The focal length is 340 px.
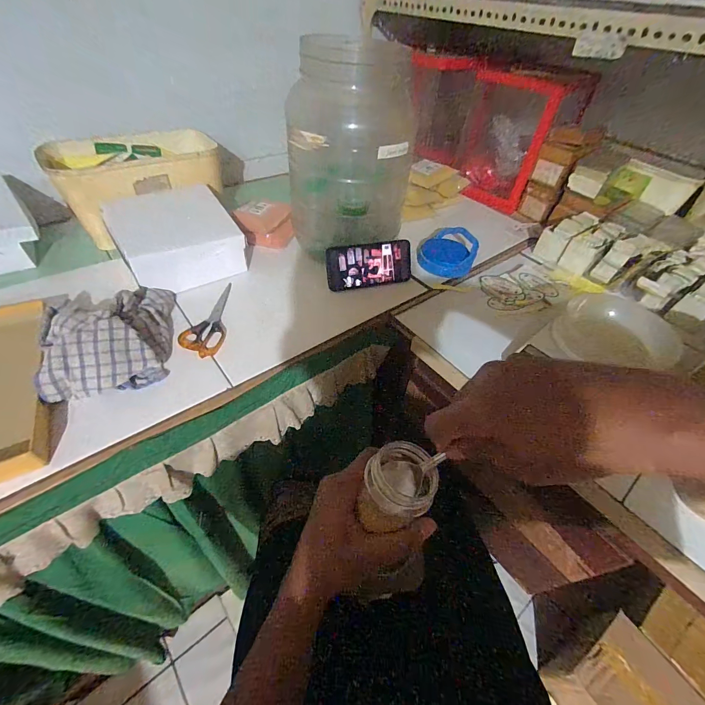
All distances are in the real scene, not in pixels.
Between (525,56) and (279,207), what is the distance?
61.9cm

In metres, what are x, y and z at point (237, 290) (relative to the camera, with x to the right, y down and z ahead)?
(-0.205, -0.110, 0.604)

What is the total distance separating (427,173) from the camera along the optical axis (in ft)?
2.58

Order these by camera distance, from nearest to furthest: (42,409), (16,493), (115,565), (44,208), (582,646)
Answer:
1. (16,493)
2. (42,409)
3. (115,565)
4. (44,208)
5. (582,646)

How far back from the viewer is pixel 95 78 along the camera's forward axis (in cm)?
72.2

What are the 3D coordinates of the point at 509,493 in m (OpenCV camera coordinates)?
(0.269, 0.241, 0.578)

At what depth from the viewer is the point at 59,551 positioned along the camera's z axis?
42.7 cm

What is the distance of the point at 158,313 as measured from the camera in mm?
520

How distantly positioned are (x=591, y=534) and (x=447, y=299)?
42.3 cm

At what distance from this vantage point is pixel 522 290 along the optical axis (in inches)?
26.16

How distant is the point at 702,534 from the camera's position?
15.01 inches

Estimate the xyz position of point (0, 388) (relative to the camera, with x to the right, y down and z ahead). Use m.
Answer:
(-0.585, 0.060, 0.561)

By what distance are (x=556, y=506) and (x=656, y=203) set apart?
754 millimetres

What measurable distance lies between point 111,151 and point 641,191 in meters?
1.17

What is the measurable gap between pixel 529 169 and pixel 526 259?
10.12 inches

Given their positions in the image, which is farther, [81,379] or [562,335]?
[562,335]

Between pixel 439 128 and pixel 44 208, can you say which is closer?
pixel 44 208

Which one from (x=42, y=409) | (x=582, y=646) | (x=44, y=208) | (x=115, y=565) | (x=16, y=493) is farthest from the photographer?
(x=582, y=646)

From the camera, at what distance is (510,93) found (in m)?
0.78

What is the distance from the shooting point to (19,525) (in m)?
0.38

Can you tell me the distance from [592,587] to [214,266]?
110.2 centimetres

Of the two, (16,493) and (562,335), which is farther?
(562,335)

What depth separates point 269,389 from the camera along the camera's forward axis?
1.670ft
